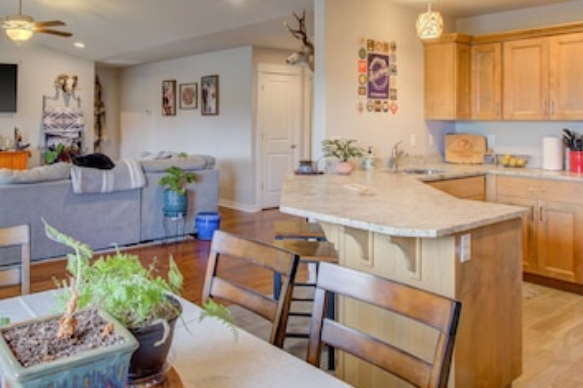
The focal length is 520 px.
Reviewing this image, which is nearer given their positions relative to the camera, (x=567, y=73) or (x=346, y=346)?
(x=346, y=346)

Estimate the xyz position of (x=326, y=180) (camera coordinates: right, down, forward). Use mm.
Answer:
(226, -103, 3537)

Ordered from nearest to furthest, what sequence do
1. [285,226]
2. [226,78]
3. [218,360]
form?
[218,360], [285,226], [226,78]

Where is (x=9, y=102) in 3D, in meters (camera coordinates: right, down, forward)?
(-4.63, -1.49, 8.00)

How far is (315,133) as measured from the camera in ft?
13.9

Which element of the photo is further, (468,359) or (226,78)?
(226,78)

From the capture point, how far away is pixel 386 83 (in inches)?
183

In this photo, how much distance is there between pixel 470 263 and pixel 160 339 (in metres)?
1.58

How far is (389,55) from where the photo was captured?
464 centimetres

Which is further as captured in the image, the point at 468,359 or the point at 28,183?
the point at 28,183

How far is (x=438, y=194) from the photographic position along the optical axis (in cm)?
288

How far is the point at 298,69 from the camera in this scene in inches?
307

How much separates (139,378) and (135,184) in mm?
4141

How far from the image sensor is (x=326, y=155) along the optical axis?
418cm

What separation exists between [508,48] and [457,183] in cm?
142

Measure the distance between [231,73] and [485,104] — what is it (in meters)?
3.78

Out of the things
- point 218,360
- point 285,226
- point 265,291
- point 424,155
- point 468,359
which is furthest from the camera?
point 424,155

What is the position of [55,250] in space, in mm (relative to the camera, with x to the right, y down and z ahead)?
(-2099, 502, 4486)

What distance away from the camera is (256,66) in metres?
7.17

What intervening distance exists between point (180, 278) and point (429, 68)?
176 inches

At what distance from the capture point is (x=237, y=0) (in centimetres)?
510

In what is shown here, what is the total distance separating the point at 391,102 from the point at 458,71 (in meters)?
0.74

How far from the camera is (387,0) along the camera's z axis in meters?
4.50
